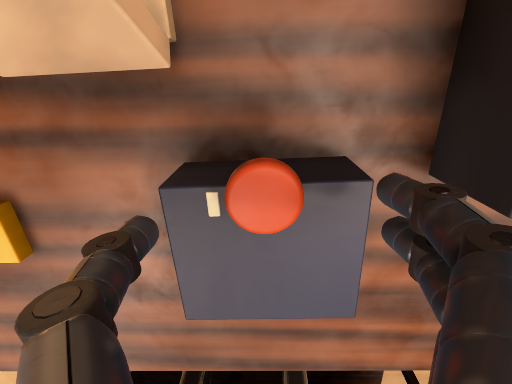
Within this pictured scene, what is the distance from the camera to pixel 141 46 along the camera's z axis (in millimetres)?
143

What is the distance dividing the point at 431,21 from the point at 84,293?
0.819 feet

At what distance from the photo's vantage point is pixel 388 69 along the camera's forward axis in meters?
0.190

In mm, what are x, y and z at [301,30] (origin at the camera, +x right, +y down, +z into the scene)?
(32, -115, 182)

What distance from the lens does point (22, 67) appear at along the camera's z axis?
163mm

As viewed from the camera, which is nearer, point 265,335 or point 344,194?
point 344,194

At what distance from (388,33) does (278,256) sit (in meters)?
0.177

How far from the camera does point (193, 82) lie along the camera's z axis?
19.7 centimetres

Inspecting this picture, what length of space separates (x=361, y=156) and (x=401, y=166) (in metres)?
0.036

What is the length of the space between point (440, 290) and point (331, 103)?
0.154 metres

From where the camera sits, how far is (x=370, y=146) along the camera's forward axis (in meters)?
0.212

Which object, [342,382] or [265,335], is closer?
[265,335]

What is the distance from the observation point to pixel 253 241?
0.591 feet

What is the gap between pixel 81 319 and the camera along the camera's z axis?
0.067 metres

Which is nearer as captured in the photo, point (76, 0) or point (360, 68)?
point (76, 0)

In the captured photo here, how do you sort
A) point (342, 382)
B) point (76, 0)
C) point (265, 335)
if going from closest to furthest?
point (76, 0), point (265, 335), point (342, 382)

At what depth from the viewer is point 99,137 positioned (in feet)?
0.707

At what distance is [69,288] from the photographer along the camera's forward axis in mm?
78

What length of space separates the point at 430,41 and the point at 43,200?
13.76 inches

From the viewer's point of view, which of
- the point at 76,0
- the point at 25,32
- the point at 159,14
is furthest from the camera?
the point at 159,14

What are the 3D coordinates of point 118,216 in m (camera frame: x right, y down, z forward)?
(-0.132, 0.023, 0.244)

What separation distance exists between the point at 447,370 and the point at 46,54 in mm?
216

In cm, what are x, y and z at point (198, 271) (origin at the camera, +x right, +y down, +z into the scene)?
(-4.3, 6.0, 19.2)
